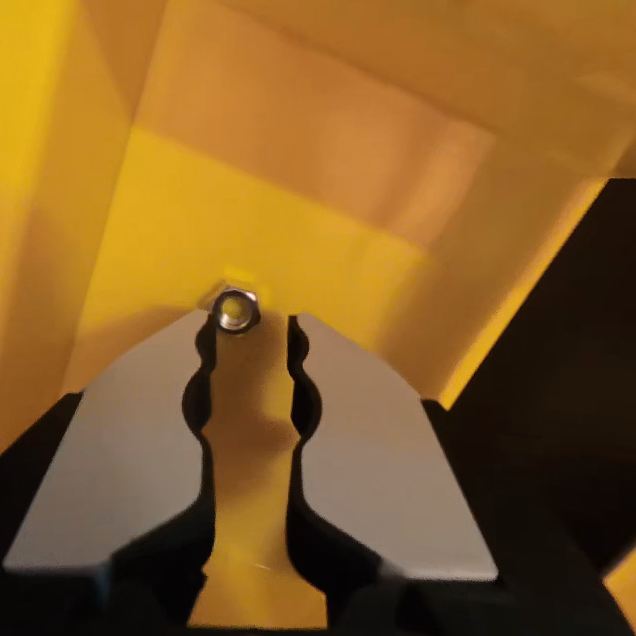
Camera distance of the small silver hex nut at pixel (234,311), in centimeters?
About 15.0 centimeters from the camera.

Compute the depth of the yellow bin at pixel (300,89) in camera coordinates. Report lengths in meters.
Its depth is about 0.137 meters.

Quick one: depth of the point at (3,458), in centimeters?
Close to 7.2 centimeters.

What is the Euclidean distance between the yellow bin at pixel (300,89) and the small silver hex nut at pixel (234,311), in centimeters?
It comes to 6.8 centimeters.

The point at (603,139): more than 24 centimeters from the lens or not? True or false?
False

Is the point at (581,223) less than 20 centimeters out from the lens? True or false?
True

